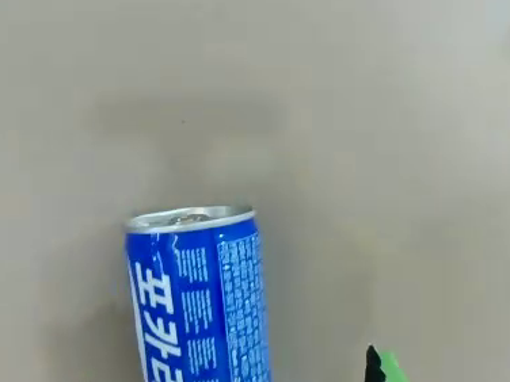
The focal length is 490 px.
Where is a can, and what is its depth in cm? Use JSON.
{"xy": [195, 268], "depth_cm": 16.9}
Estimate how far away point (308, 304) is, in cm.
23.1
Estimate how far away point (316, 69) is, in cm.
21.5
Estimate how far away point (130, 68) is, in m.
0.204
